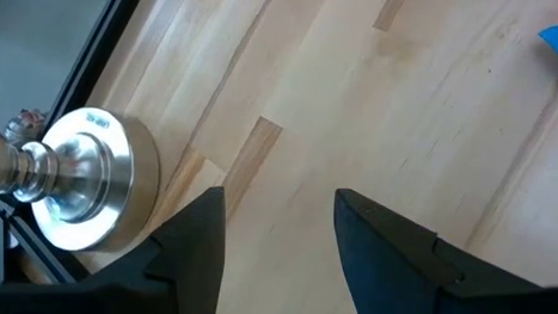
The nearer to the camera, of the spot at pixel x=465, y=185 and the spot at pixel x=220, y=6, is the spot at pixel x=465, y=185.
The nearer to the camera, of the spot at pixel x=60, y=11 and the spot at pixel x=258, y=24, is the spot at pixel x=258, y=24.
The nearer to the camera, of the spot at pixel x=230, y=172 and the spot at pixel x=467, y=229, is the spot at pixel x=467, y=229.
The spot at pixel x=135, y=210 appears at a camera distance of 31.6 cm.
